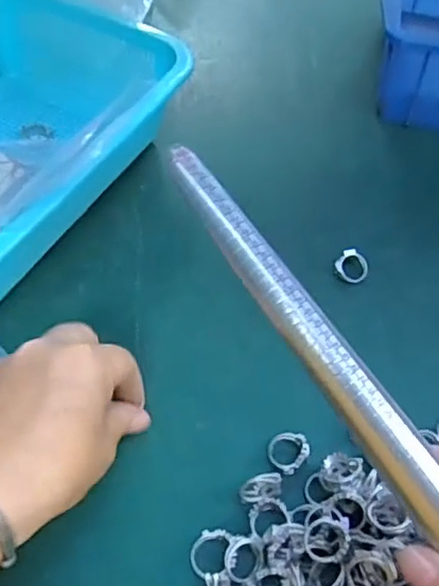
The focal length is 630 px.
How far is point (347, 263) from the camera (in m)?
0.43
